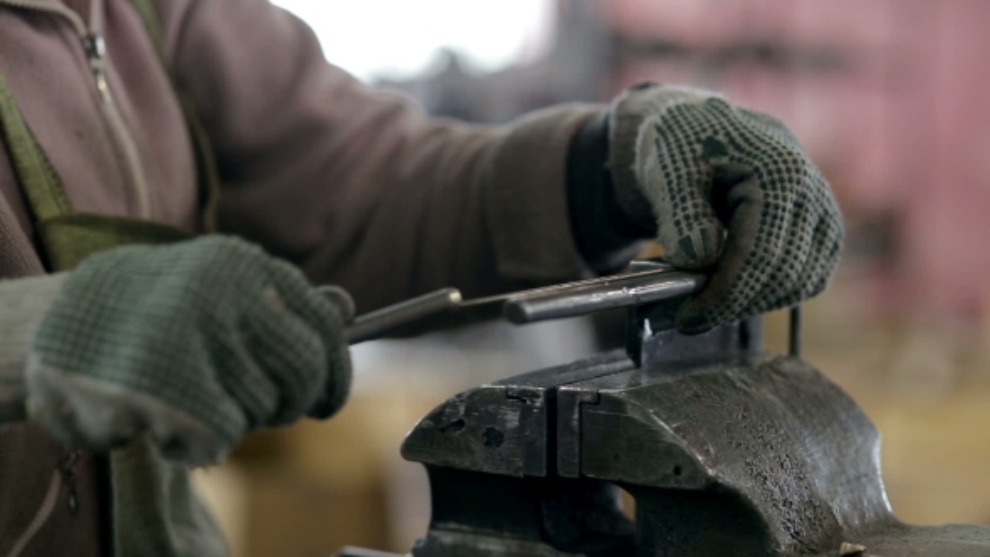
Question: Please compute the straight-line distance between the green knit glove at (x=187, y=348) and the metal rod at (x=603, y=296). Report lengths in cm. A rough figure will do. Leave out the unit.
Answer: 16

Question: Estimate the distance between the camera and the green knit glove at (x=187, y=348). Report lengths in cm. A rough figure will do. Leave out the unit.
Answer: 52

Question: Check the length of the zipper pull at (x=98, y=62). Report lengths in cm. A rough figure will do. Leave out the unit.
Answer: 3

Question: Which is closer to the camera if you compare the metal rod at (x=603, y=296) and the glove cuff at (x=599, y=202)?
Answer: metal rod

